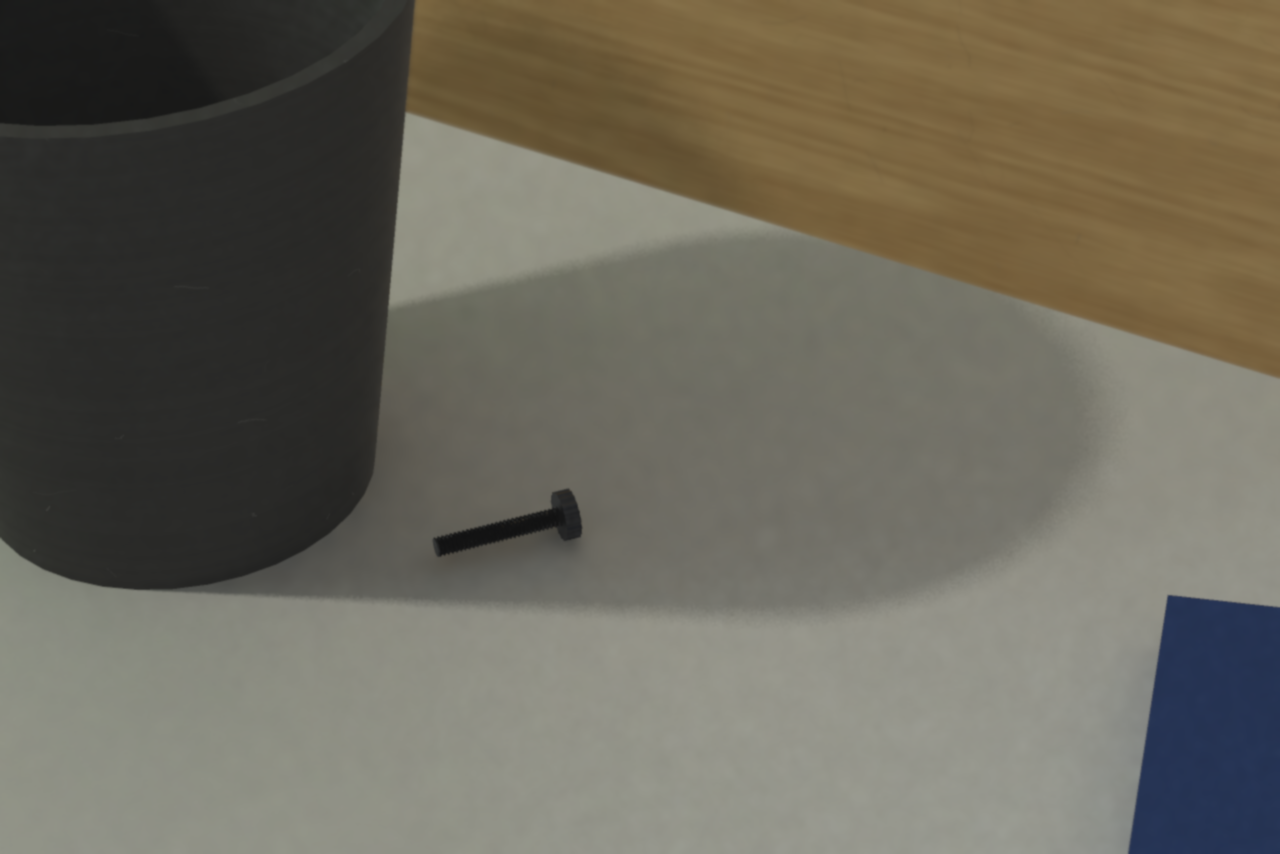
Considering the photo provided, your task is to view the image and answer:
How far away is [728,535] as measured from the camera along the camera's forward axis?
0.470m

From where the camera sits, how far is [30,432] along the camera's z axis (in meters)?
0.447

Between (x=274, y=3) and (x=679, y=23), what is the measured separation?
15.38 inches

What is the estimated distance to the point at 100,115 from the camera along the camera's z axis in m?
0.488

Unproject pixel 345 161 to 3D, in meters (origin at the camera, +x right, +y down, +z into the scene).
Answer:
(-0.038, -0.034, 0.431)

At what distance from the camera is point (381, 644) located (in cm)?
45.3

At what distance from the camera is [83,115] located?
48.7cm

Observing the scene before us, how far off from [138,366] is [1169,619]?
139 mm

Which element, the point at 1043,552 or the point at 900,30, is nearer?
the point at 1043,552

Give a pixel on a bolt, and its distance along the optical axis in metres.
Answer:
[518,526], 0.466 metres

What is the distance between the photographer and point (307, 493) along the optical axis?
464 millimetres

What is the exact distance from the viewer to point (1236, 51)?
0.771 meters

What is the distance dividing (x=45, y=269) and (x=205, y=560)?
5.6 cm

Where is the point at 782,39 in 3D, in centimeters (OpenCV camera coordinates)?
(3.6, -9.8, 84.4)

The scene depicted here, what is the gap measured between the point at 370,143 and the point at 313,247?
0.016 metres

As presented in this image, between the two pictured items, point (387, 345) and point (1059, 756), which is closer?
point (1059, 756)

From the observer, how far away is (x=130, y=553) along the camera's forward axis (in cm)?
46.0

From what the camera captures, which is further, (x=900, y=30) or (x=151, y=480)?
(x=900, y=30)
